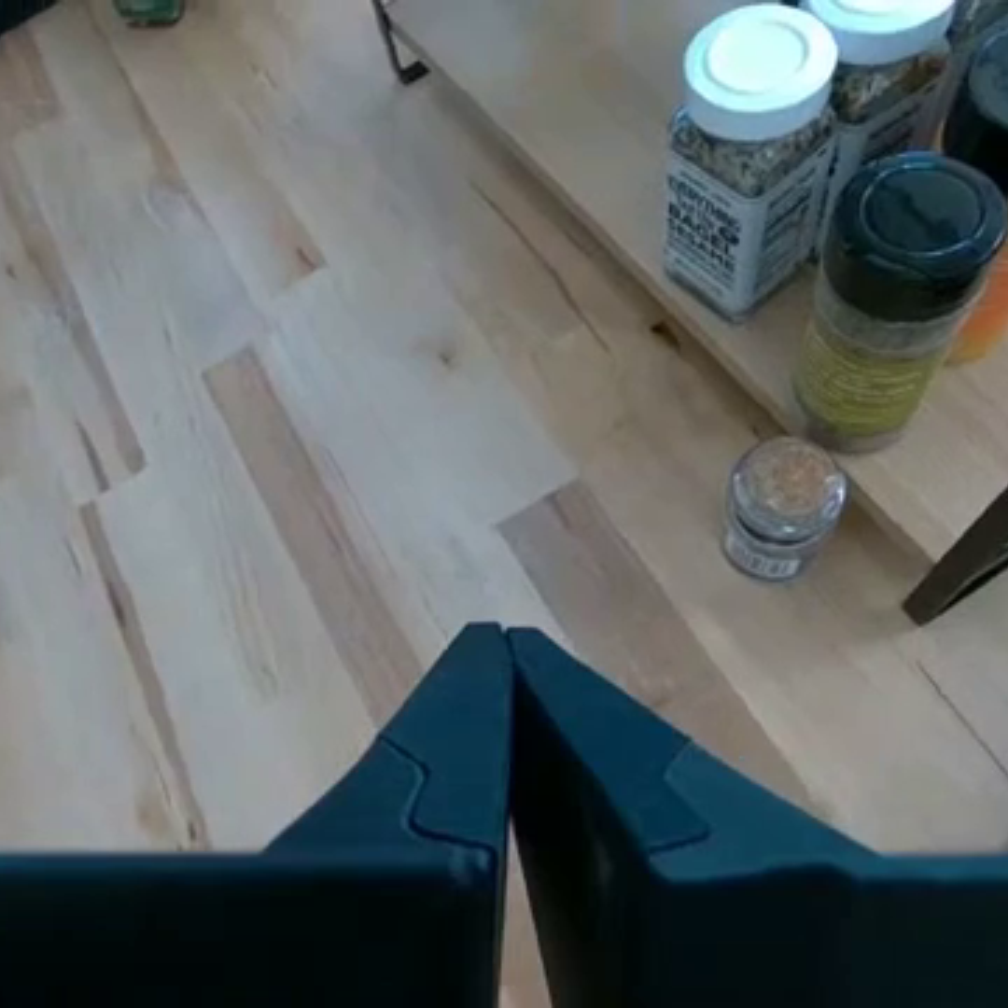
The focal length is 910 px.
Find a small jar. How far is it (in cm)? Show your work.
Position in the image: (785, 488)
Edges: (732, 486), (827, 533)
Size in pixels = sqrt((827 - 732)^2 + (533 - 486)^2) = 106 px
Actual size: about 3.6 cm
Distance from the camera = focal length * actual size / size in pixels = 910 * 3.6 / 106 = 30.9 cm
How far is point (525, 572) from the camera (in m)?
0.389
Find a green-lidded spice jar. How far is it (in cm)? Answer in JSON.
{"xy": [917, 236], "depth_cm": 24.2}
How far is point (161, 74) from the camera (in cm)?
57.6
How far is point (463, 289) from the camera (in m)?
0.455
